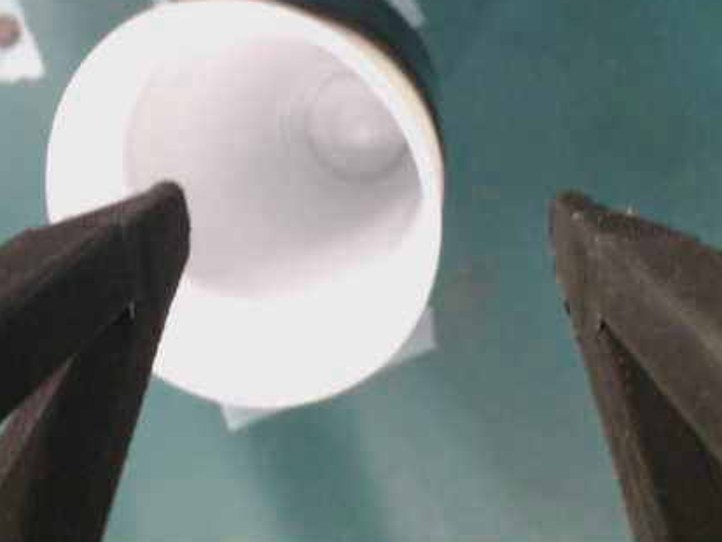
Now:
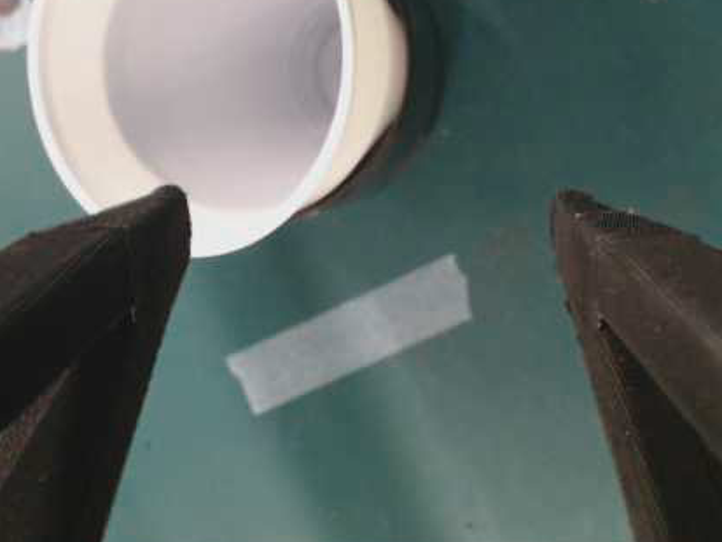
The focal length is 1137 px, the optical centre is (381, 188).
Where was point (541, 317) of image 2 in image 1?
[500, 349]
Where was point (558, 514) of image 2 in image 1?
[510, 532]
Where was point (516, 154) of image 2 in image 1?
[483, 198]
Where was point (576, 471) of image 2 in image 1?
[528, 492]
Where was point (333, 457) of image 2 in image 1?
[303, 473]
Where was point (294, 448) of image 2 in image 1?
[267, 464]
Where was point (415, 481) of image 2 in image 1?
[379, 498]
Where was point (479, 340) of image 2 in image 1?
[443, 368]
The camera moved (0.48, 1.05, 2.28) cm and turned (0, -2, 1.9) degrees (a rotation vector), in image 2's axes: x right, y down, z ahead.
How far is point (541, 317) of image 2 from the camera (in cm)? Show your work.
Match in image 1: (500, 349)
Lens distortion: small
Without the rotation = (500, 349) rotated by (0, 2, -1.9) degrees = (546, 345)
Shift in y = 345 - 317 = 28 px
Pixels from centre = 345 - 188 = 157 px
Depth = (focal length * move down - pixels from centre * move ahead) / shift = (1137 * 1.05 - 157 * 2.28) / 28 = (1193.85 - 357.96) / 28 = 835.89 / 28 = 29.9 cm
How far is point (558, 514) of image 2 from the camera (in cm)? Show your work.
Match in image 1: (510, 532)
Lens distortion: small
Without the rotation = (510, 532) rotated by (0, 2, -1.9) degrees = (562, 528)
Shift in y = 528 - 514 = 14 px
Pixels from centre = 528 - 188 = 340 px
Depth = (focal length * move down - pixels from centre * move ahead) / shift = (1137 * 1.05 - 340 * 2.28) / 14 = (1193.85 - 775.2) / 14 = 418.65 / 14 = 29.9 cm
